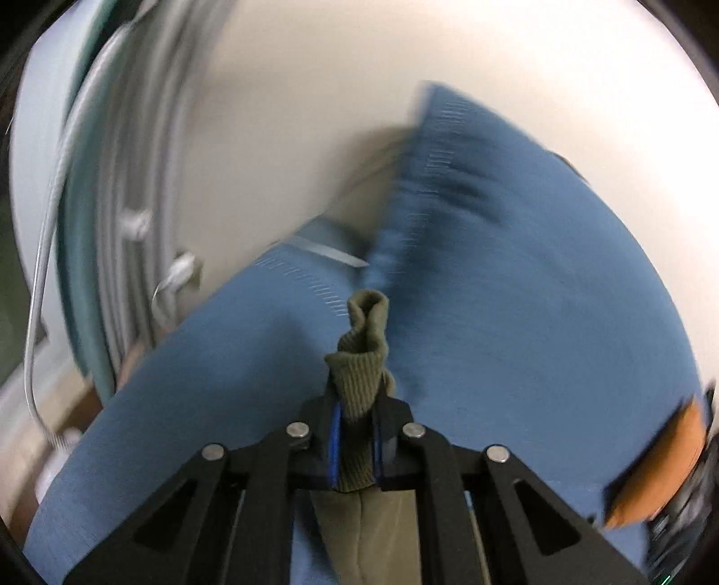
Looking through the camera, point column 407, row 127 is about 28.9 cm away.
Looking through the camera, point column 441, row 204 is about 21.9 cm away.
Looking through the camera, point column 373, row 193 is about 33.6 cm away.
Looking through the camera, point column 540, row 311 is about 21.4 cm away.
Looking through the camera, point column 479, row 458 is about 6.7 cm away.
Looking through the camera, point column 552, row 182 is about 19.4 cm away.
